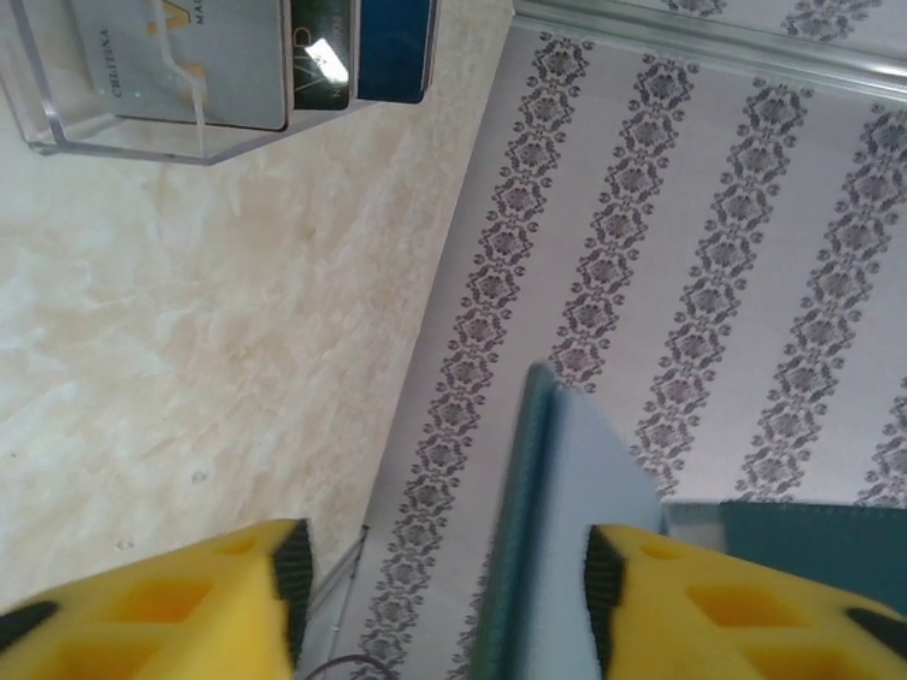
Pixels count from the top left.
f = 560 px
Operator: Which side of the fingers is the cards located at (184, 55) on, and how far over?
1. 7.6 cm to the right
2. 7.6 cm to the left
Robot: 2
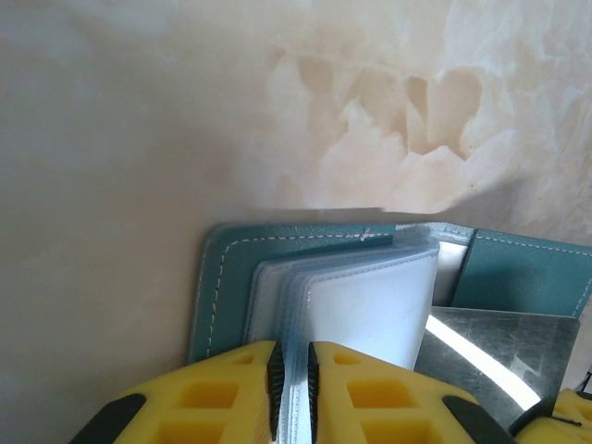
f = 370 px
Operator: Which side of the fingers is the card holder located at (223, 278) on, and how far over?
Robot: 1.5 cm to the left
